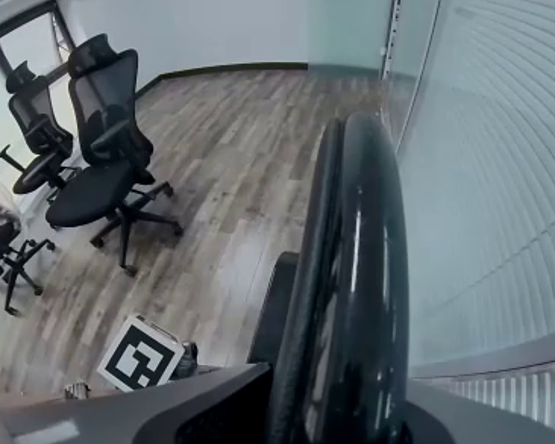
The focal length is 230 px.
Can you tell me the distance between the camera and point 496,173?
1.052 feet

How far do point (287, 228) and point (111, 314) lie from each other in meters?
1.032

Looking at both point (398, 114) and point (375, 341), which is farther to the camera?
point (398, 114)

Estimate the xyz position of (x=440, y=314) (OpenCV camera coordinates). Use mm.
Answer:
(397, 217, 446)

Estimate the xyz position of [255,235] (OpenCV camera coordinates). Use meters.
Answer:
(-0.115, 0.069, 1.194)

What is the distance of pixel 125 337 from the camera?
0.634ft

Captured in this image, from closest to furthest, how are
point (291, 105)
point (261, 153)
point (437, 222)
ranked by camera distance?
point (437, 222) < point (261, 153) < point (291, 105)

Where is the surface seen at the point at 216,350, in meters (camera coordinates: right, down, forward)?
(-0.272, 0.535, 0.865)

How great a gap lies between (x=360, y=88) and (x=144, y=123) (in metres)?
2.204

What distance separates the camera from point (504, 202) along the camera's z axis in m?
0.291

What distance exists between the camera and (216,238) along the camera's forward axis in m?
1.213

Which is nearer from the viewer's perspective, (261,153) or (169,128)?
(261,153)

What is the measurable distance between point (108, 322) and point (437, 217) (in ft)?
4.896

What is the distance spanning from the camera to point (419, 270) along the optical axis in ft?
2.127

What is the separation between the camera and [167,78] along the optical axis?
9.619 feet

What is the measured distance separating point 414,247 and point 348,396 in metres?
0.822

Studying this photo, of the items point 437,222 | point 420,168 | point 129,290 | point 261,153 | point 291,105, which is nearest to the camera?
point 437,222

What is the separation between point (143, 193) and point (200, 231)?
40.6 cm

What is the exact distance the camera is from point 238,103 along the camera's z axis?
6.988 ft

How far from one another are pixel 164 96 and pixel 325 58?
6.237ft

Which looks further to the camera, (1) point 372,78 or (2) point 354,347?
(1) point 372,78

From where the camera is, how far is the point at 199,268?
1115 mm

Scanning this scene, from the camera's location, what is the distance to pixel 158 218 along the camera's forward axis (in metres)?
1.216
